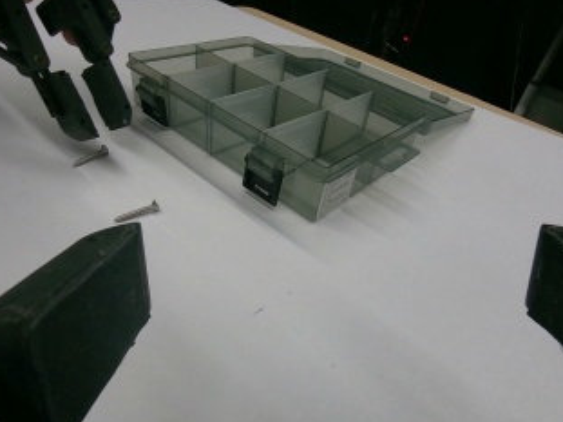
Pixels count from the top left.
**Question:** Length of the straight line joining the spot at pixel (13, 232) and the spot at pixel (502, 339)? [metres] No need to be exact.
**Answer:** ~0.25 metres

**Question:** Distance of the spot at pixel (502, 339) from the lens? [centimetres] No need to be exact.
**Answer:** ~19 centimetres

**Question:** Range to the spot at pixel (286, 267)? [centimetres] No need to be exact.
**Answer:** ~21 centimetres

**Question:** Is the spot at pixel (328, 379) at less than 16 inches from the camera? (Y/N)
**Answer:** Y

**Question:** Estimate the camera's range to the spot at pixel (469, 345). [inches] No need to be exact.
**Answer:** ~7 inches

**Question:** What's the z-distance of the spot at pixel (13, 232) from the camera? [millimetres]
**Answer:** ~204 millimetres

